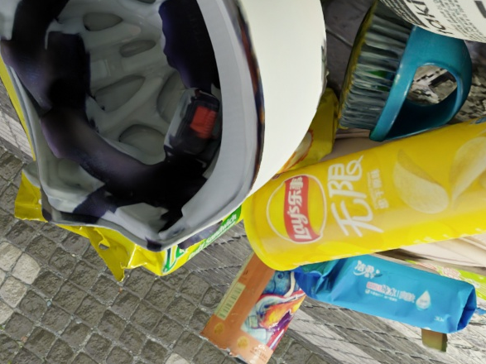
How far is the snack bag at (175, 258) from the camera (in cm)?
61.0
